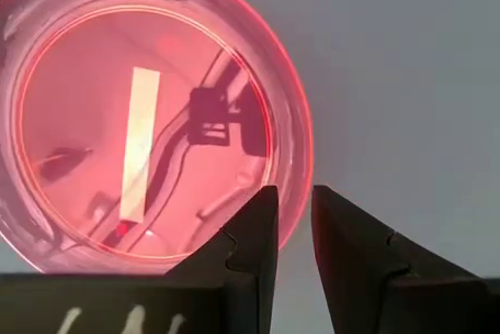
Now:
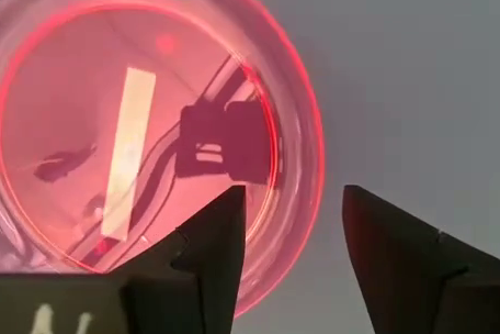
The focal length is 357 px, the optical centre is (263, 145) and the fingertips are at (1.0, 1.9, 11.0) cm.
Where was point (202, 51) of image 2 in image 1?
[198, 46]
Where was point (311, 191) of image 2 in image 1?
[304, 165]
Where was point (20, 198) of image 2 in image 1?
[44, 189]
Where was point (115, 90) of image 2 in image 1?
[123, 88]
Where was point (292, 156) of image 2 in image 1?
[284, 134]
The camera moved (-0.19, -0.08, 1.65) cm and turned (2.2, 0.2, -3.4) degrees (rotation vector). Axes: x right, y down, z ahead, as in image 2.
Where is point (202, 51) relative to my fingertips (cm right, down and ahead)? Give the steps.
In image 1: (198, 46)
Lens distortion: small
Corrected for the turn = (198, 46) rotated by (-2.2, -0.2, 3.4) degrees = (203, 57)
Parallax in y = 57 - 51 = 6 px, too small to triangulate
Depth ≈ 13.0 cm
Right of the camera = (x - centre x) * depth / focal length = (202 - 263) * 13.0 / 357 = -2.2 cm
Down from the camera = (y - centre y) * depth / focal length = (51 - 145) * 13.0 / 357 = -3.4 cm
Offset = (right, down, depth) - fingertips = (-2.2, -3.4, 13.0) - (1.0, 1.9, 11.0) = (-3.2, -5.3, 2.0) cm
If I closed now, would that point be between the fingertips? no
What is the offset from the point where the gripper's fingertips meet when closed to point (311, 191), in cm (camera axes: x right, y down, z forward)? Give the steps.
In image 1: (304, 165)
Lens distortion: small
Corrected for the turn = (304, 165) rotated by (-2.2, -0.2, 3.4) degrees = (301, 181)
Parallax in x = 301 - 311 = -10 px
Pixels from centre = 301 - 263 = 38 px
Depth = (focal length * move right - pixels from centre * move ahead) / parallax = (357 * (-0.19) - 38 * 1.65) / (-10) = (-67.83 - 62.7) / (-10) = -130.53 / (-10) = 13.1 cm
Right of the camera = (x - centre x) * depth / focal length = (311 - 263) * 13.1 / 357 = 1.8 cm
Down from the camera = (y - centre y) * depth / focal length = (191 - 145) * 13.1 / 357 = 1.7 cm
Offset = (right, down, depth) - fingertips = (1.8, 1.7, 13.1) - (1.0, 1.9, 11.0) = (0.8, -0.2, 2.1) cm
If I closed now, would that point be between the fingertips? no
